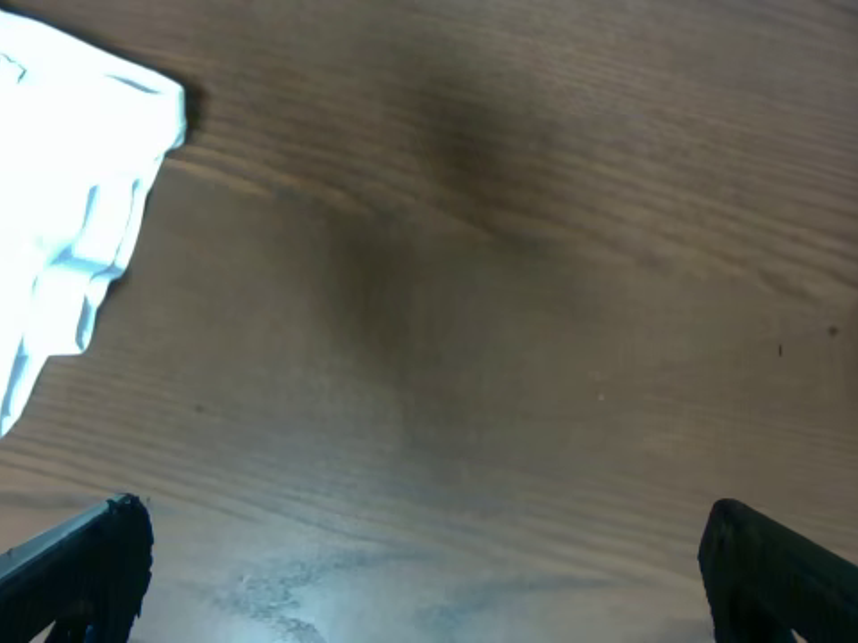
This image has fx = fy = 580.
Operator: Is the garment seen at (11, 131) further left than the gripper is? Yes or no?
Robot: yes
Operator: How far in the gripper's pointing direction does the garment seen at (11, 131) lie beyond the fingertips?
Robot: Something like 23.8 cm.
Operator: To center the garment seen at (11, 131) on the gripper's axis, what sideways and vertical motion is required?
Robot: Shift 21.0 cm left and 3.0 cm up.
